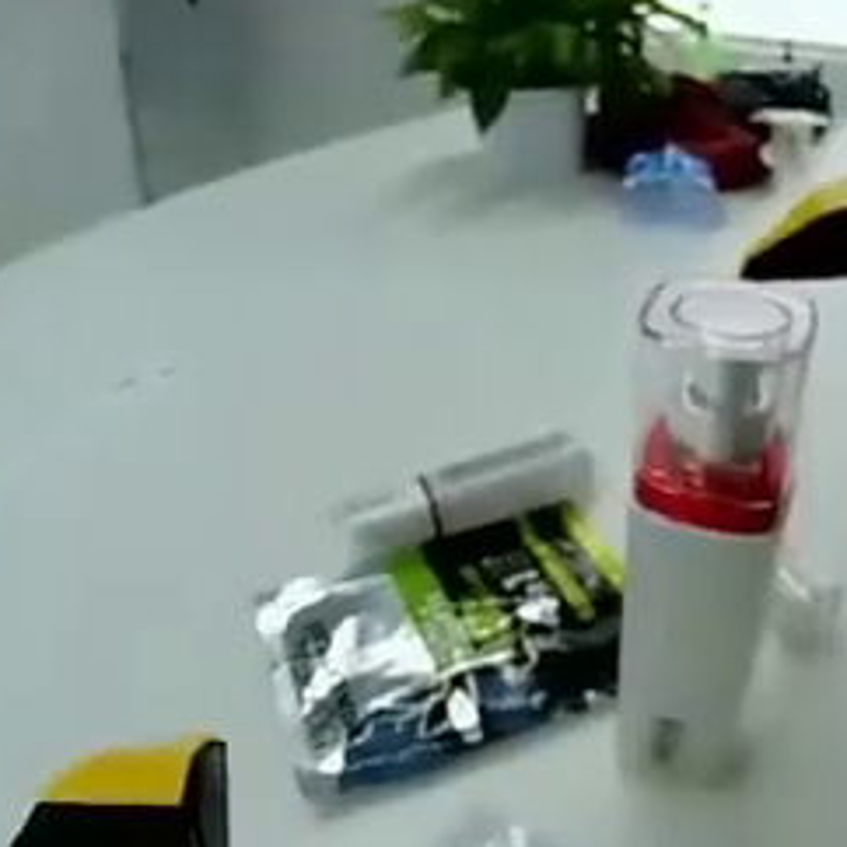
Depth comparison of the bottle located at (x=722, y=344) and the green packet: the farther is the green packet.
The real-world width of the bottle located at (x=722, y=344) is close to 3.6 cm.
